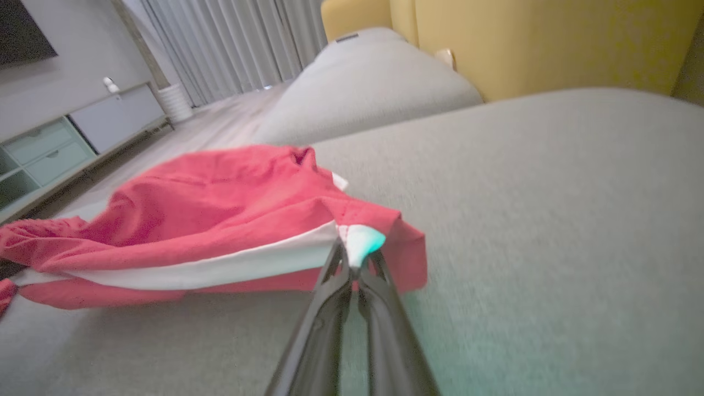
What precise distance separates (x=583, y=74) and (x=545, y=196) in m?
0.429

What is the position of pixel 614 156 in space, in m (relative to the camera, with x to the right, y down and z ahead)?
(0.218, -0.053, 0.217)

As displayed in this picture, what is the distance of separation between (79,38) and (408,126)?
3417 mm

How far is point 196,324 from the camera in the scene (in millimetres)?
182

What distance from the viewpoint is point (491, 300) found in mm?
149

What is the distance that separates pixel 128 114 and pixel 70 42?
800mm

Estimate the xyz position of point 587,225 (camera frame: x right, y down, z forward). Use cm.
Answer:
(15.1, 0.4, 17.0)

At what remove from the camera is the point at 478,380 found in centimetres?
12.5

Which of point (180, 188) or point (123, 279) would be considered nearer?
point (123, 279)

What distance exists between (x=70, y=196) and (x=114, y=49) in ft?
5.523

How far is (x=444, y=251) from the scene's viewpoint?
17.9 centimetres

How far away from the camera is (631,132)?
0.241 metres

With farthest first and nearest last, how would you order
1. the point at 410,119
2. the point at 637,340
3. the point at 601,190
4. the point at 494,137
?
the point at 410,119, the point at 494,137, the point at 601,190, the point at 637,340

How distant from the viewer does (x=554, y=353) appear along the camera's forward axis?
0.125 meters

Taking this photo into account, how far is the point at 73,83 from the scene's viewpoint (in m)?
2.149

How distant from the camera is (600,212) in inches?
6.92

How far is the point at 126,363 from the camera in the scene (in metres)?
0.173

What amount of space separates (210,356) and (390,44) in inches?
50.82

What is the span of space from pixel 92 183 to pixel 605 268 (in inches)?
110.14

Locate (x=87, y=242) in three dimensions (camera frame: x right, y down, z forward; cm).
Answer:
(-17.6, 1.5, 17.3)

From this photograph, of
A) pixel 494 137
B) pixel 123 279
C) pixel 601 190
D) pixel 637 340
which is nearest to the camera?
pixel 637 340

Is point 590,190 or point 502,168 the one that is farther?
point 502,168

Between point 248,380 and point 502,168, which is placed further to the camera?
point 502,168
